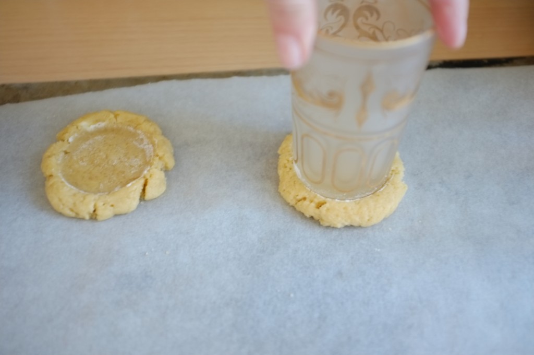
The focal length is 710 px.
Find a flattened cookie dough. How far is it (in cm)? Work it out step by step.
Location: (106, 165)
Opposite edges: (45, 187), (169, 141)
Size in the image = √((169 − 45)² + (187 − 141)²) = 132 px
Physical size ≈ 6.8 cm
Distance from the camera = focal length × physical size / size in the image = 710 × 6.8 / 132 = 36.6 cm
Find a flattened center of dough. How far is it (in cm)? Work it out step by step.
Location: (107, 158)
Opposite edges: (61, 173), (152, 146)
Size in the image = √((152 − 61)² + (173 − 146)²) = 95 px
Physical size ≈ 4.9 cm
Distance from the camera = focal length × physical size / size in the image = 710 × 4.9 / 95 = 36.6 cm
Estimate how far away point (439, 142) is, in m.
0.39
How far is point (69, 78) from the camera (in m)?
0.41
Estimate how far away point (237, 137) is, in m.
0.39
